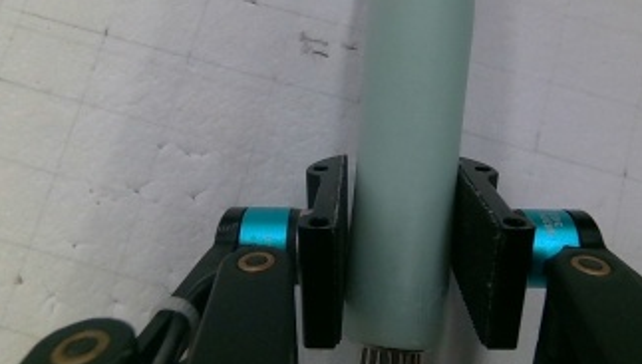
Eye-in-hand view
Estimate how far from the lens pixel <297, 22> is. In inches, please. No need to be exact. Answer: 5 inches
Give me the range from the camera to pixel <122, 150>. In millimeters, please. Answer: 115 millimeters
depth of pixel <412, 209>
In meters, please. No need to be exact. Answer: 0.07 meters
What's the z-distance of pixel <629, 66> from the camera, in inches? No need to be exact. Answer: 4 inches
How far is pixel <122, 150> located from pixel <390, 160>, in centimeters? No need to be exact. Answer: 7 centimeters
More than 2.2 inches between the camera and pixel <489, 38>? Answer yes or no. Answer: yes
